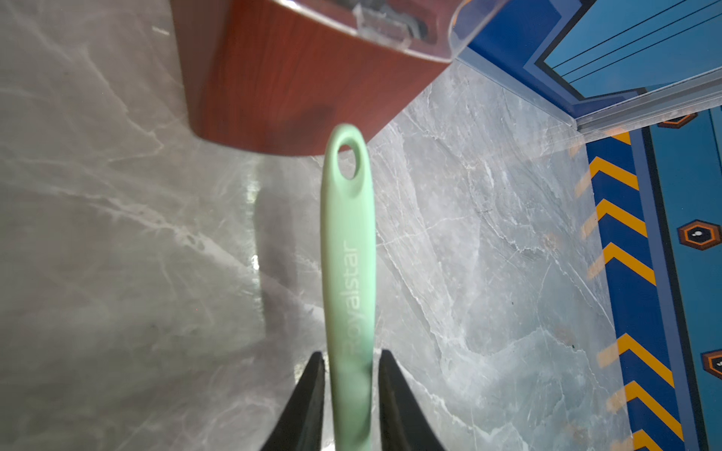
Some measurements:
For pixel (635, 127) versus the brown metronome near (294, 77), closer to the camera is the brown metronome near (294, 77).
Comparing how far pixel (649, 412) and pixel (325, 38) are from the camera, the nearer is pixel (325, 38).
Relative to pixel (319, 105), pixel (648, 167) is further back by 37.3 cm.
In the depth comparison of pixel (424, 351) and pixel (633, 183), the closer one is pixel (424, 351).
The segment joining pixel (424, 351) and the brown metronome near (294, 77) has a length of 16.2 cm.
